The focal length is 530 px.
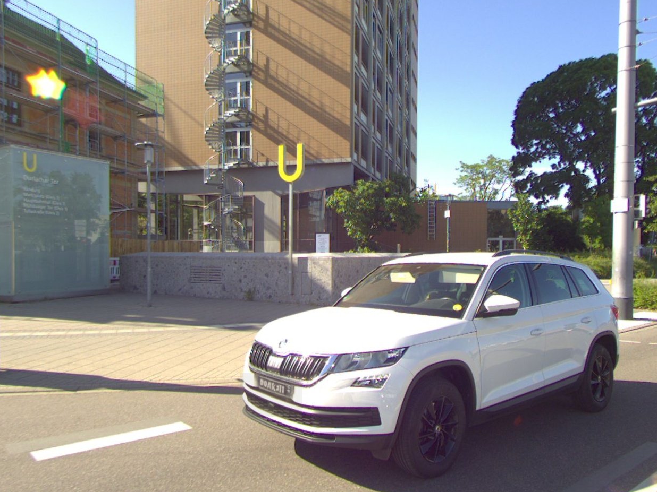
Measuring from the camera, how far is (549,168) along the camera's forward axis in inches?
2372

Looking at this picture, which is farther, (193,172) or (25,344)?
(193,172)

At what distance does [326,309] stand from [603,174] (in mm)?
49077

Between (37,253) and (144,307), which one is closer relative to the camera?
(144,307)

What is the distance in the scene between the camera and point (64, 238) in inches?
604

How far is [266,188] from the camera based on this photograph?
130 ft

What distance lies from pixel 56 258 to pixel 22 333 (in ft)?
20.6

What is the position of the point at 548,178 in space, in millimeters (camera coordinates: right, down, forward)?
(22433, -6601, 55349)

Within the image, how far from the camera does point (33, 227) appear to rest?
47.4ft

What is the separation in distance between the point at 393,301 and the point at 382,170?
47104 mm

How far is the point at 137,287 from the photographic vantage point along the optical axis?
17540 mm

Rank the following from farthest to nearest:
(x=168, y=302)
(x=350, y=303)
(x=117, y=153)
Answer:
(x=117, y=153)
(x=168, y=302)
(x=350, y=303)

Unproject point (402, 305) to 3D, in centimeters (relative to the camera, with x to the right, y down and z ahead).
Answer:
(64, 51, 468)

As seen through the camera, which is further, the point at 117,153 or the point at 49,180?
the point at 117,153

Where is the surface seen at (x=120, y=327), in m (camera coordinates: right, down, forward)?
(-4.16, 1.56, 10.31)

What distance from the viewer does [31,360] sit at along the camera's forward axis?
746 cm

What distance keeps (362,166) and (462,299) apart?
1452 inches

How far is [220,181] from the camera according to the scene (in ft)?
124

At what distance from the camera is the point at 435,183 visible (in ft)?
119

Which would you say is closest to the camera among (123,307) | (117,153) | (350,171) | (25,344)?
(25,344)

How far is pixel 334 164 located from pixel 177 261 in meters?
22.7

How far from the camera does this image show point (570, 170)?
5400 centimetres

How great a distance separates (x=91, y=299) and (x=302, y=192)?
3186 centimetres
